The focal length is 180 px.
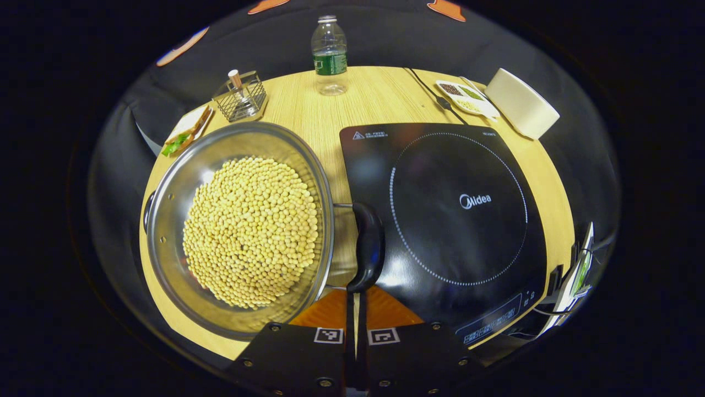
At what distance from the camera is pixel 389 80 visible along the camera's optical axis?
0.994ft

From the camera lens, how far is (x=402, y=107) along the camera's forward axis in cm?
26.0

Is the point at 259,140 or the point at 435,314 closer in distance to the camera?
the point at 435,314

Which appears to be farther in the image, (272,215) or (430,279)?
(272,215)

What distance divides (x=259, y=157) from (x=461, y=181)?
0.787 feet

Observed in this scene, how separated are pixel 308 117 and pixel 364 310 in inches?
11.46

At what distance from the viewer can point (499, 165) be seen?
15.8 cm

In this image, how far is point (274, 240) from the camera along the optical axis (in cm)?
16.9

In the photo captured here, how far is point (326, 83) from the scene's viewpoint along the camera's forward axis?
245 mm

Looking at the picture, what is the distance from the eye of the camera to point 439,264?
0.407ft

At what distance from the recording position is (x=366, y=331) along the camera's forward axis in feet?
0.210

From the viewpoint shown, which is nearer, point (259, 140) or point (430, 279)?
point (430, 279)

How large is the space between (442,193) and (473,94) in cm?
38.4

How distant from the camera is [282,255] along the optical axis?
16.3 centimetres

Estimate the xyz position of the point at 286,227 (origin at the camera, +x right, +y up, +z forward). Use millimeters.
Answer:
(-69, -31, 174)

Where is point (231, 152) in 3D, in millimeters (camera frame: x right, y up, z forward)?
(-165, 76, 191)

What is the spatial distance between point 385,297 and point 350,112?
282 millimetres

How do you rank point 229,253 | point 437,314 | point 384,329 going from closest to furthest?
1. point 384,329
2. point 437,314
3. point 229,253

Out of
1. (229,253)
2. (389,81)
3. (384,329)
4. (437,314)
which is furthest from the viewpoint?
(389,81)

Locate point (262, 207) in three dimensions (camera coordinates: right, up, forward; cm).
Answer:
(-10.0, -0.7, 18.1)

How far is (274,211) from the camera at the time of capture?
180mm

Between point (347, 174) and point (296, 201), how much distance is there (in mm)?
67

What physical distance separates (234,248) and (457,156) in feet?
0.913
